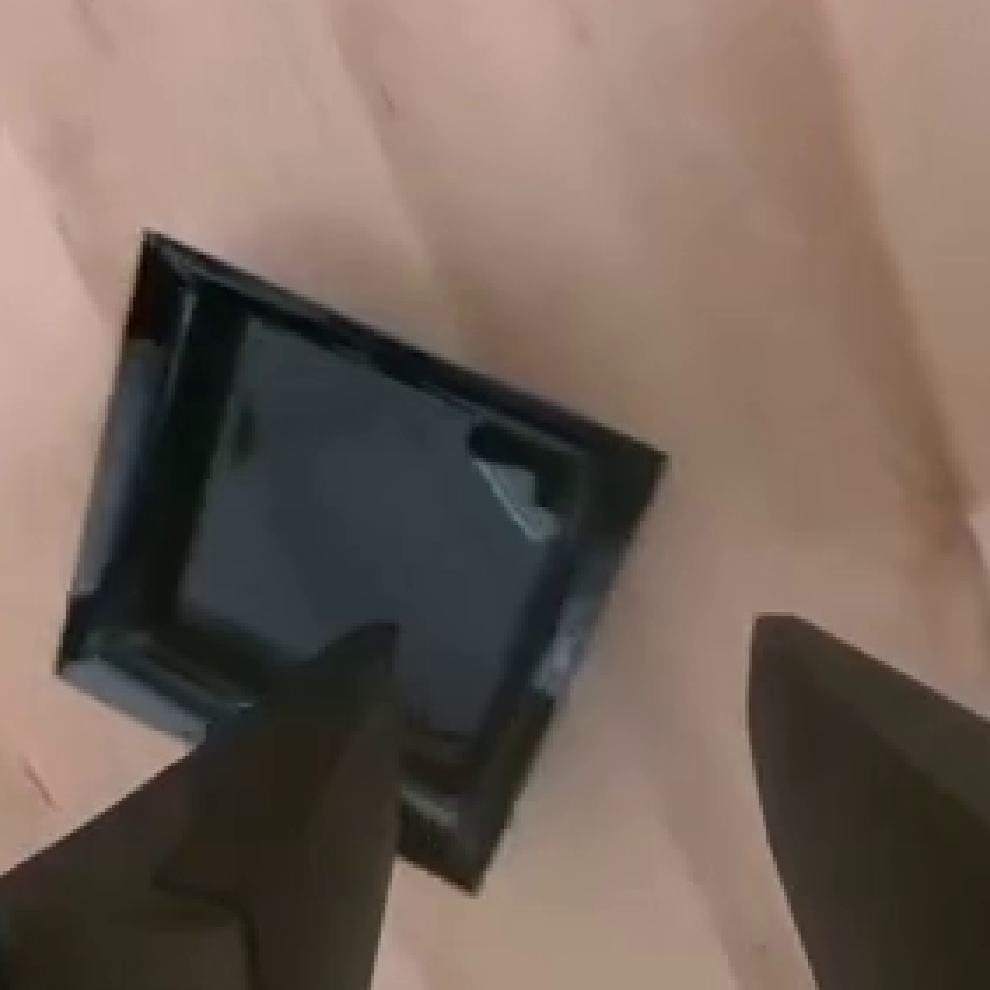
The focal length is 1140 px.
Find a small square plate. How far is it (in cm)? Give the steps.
Location: (348, 550)
Edge pixels: (100, 471), (573, 674)
Apparent size = √((573 − 100)² + (674 − 471)²) = 515 px
Physical size ≈ 6.3 cm
Distance from the camera = focal length × physical size ÷ apparent size = 1140 × 6.3 ÷ 515 = 13.9 cm
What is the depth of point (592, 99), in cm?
12.7
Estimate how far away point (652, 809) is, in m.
0.153
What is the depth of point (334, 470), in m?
0.143
